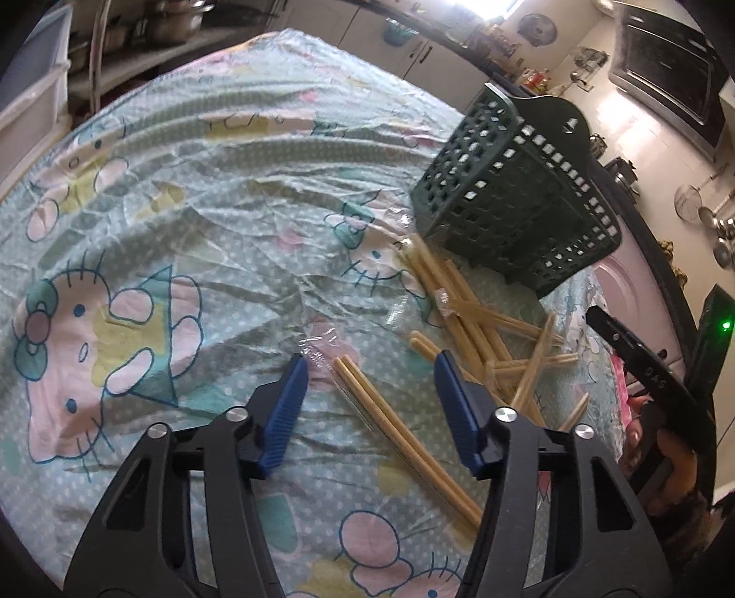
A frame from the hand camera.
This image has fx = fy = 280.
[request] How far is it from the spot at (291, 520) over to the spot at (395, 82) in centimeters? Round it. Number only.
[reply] 61
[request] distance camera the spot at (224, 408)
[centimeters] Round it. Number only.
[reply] 10
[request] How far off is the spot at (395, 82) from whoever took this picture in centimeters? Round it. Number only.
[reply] 43
